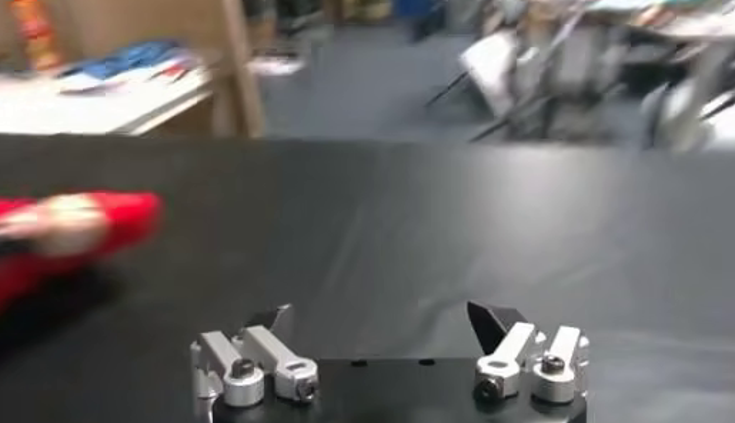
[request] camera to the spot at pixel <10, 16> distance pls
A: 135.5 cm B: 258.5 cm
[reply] A: 135.5 cm
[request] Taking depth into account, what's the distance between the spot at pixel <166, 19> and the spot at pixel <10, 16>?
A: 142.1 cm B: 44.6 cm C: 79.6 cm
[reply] B: 44.6 cm
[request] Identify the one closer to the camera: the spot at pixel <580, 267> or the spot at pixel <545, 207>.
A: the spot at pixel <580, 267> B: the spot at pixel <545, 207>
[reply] A: the spot at pixel <580, 267>
